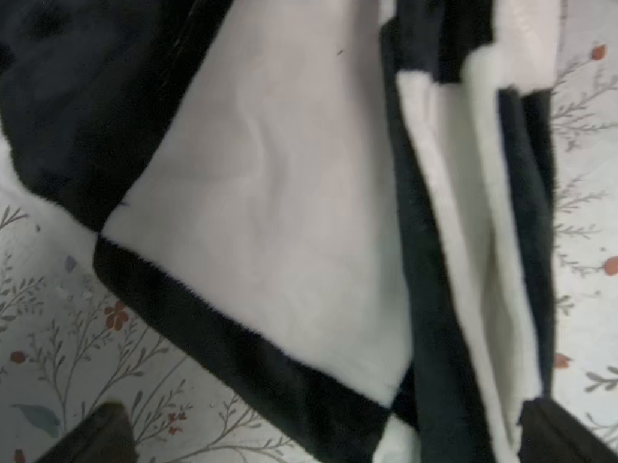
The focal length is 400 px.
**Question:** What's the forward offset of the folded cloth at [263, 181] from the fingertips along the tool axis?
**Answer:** Roughly 11.1 cm ahead of the tips.

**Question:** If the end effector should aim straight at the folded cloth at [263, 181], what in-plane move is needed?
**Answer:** Just 2.7 cm to the left and 0.4 cm up.

